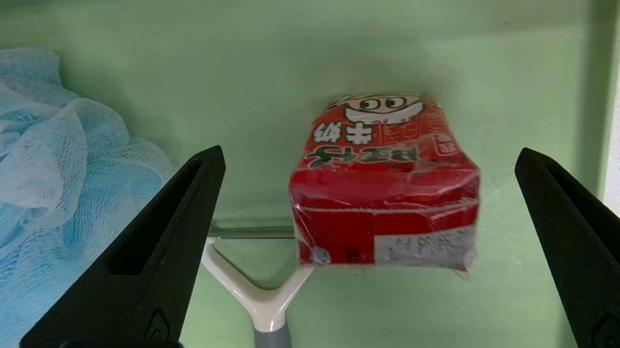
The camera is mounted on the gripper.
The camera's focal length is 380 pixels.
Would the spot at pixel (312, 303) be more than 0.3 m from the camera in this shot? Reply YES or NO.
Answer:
NO
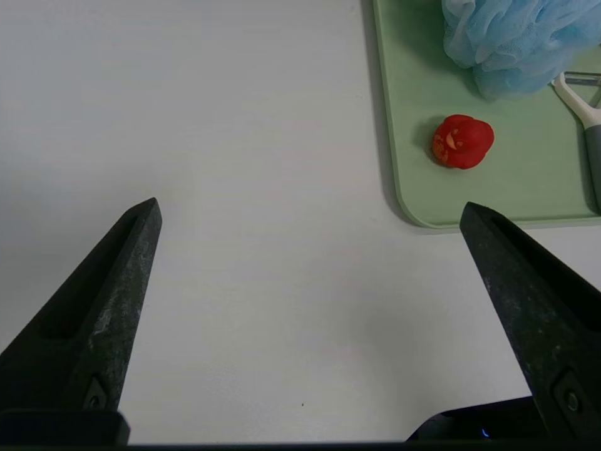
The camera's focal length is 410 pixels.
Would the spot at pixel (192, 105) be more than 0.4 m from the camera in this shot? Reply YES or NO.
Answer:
NO
